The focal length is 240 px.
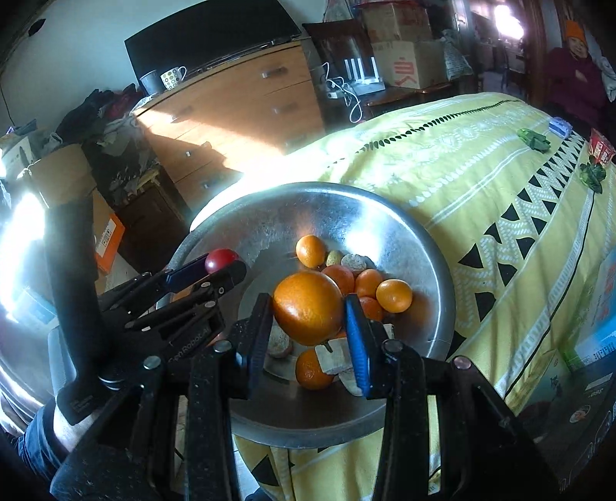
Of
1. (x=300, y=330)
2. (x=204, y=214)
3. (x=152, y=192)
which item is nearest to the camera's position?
(x=300, y=330)

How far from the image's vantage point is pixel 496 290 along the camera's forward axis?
212 millimetres

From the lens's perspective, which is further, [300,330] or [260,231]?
[260,231]

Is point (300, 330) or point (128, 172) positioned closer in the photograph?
point (300, 330)

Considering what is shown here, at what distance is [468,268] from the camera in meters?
0.243

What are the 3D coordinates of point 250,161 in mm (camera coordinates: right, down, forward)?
(-246, -384, 1021)

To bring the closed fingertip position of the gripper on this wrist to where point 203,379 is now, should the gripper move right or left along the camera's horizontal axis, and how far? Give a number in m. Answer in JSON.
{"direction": "left", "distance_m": 0.032}

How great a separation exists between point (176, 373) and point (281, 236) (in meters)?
0.246

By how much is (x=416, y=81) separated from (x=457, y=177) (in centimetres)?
114.9

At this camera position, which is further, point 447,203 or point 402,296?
point 447,203

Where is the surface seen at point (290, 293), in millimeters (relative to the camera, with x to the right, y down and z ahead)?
(-7, 23, 111)

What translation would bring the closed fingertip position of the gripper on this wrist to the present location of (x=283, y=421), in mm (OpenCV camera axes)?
(-17, 94, 11)

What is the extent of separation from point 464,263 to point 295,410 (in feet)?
0.840

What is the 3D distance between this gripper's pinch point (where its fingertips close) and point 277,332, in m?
0.111

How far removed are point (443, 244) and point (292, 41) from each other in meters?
1.020

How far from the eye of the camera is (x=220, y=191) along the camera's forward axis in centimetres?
104.2

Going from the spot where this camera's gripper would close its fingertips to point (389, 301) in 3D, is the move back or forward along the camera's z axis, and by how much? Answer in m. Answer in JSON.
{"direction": "forward", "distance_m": 0.090}

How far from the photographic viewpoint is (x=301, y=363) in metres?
0.195

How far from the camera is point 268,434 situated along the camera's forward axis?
0.120 metres

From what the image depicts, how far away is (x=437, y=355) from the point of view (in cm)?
14.8

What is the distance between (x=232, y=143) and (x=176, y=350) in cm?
100.2

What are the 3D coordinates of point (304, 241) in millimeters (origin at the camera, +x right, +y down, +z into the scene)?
(1, -5, 291)

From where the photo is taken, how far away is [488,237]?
0.261 metres

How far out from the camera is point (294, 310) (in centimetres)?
10.7

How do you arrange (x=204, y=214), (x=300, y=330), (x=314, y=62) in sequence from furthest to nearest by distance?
(x=314, y=62) → (x=204, y=214) → (x=300, y=330)

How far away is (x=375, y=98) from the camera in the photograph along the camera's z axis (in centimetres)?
105.8

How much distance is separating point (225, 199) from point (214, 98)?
615 mm
